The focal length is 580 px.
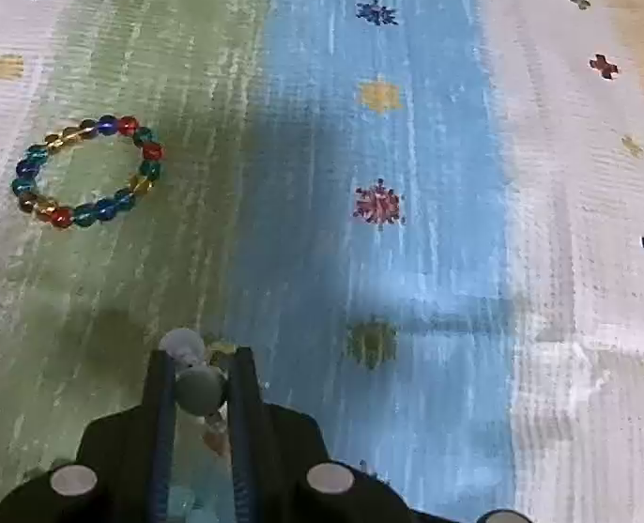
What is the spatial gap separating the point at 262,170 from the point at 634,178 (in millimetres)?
193

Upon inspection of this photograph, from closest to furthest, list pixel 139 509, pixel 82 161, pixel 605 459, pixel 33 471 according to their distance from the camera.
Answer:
pixel 139 509 → pixel 33 471 → pixel 605 459 → pixel 82 161

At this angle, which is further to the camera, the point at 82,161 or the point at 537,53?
the point at 537,53

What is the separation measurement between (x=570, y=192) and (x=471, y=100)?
6.6cm

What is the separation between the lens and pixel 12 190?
0.752 ft

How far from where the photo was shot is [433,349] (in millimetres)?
222

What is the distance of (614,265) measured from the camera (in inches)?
9.74

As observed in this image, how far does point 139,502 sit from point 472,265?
0.194 meters

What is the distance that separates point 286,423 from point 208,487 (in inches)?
4.70

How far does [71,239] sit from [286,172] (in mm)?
96

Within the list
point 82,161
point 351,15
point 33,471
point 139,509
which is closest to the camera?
point 139,509

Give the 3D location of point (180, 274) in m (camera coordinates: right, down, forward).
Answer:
(-0.056, 0.005, 0.223)

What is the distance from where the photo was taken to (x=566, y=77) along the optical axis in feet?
0.961

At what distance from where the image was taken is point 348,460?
20.1cm

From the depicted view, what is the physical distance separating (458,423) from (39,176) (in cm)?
20.5

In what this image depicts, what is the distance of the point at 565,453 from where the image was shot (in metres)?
0.210

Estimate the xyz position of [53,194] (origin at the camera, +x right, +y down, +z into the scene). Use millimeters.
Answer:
(-116, -29, 231)

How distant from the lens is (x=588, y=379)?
0.733ft

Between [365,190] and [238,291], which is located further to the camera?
[365,190]

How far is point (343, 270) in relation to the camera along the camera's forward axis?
0.231m

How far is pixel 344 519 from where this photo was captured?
68mm

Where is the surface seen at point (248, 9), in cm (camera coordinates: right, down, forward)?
(-3.6, -13.4, 28.6)

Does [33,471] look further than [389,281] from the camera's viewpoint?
No
